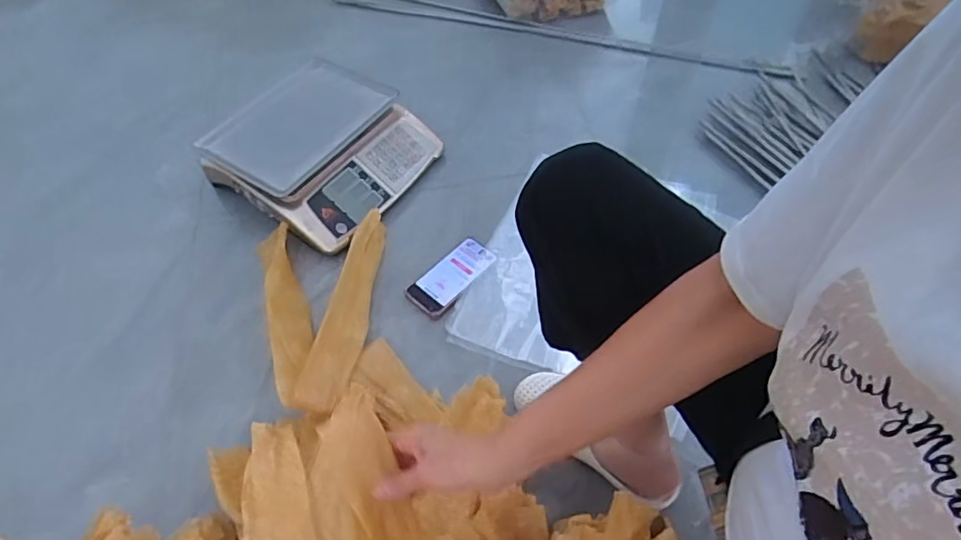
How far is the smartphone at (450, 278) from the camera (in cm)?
94.7
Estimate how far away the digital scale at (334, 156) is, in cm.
106.4
